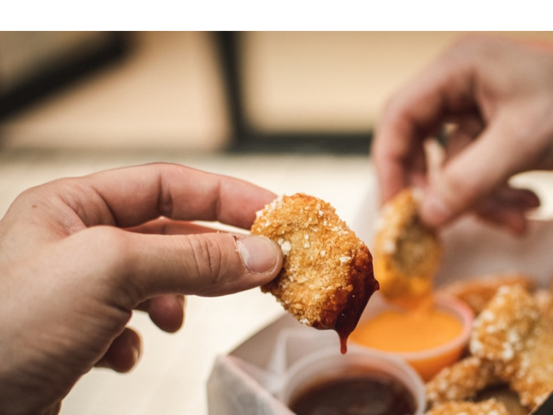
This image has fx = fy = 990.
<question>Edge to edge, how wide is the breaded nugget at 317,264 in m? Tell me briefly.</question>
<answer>Just about 0.039 metres.</answer>
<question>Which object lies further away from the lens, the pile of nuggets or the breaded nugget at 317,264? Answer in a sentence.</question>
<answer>The pile of nuggets is the farther one.</answer>
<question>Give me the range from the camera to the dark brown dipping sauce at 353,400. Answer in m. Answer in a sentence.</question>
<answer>It's 0.403 metres away.</answer>
